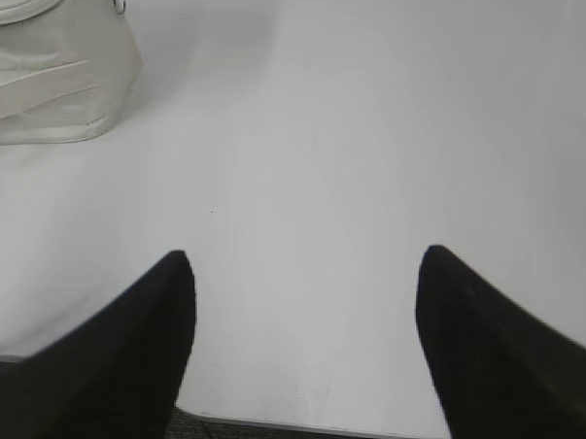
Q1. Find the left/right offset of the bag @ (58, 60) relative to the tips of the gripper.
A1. 19.5 centimeters to the left

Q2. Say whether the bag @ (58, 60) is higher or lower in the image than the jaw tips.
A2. Higher

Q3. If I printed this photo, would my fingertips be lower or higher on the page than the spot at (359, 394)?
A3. Higher

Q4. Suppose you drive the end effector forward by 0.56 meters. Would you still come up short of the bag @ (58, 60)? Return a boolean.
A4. False

